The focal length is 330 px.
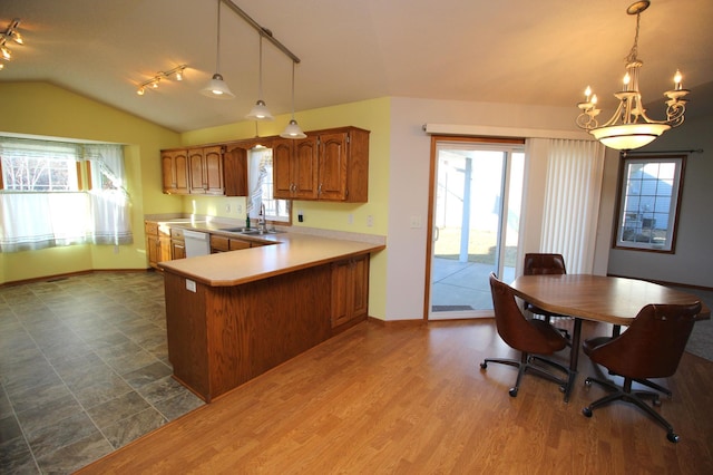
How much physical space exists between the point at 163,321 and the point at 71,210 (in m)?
3.24

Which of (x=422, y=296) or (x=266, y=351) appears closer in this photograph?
(x=266, y=351)

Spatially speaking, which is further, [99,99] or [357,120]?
[99,99]

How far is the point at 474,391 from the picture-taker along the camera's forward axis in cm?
247

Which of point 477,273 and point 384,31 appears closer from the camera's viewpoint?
point 384,31

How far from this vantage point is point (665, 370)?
205 cm

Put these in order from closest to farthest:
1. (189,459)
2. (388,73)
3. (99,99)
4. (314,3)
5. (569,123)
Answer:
(189,459), (314,3), (388,73), (569,123), (99,99)

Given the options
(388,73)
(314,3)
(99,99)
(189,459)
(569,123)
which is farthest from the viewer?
(99,99)

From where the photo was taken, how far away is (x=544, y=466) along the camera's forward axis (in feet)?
5.90

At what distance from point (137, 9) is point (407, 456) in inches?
149

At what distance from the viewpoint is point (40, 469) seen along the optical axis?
1.72 metres

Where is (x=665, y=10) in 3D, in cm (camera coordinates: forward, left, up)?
(223, -210, 154)

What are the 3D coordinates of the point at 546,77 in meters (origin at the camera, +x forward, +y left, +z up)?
(3.00, -1.73, 1.46)

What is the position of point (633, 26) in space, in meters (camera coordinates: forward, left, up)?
(2.37, -2.00, 1.52)

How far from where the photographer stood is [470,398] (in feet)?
7.84

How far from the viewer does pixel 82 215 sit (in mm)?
5414

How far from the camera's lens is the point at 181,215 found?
6.27 metres

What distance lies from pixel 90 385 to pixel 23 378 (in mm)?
572

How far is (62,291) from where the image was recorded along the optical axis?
15.2ft

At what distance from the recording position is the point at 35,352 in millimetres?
2928

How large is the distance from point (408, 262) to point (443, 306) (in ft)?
2.61

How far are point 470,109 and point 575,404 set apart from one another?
278cm

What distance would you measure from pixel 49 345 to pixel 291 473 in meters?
2.88
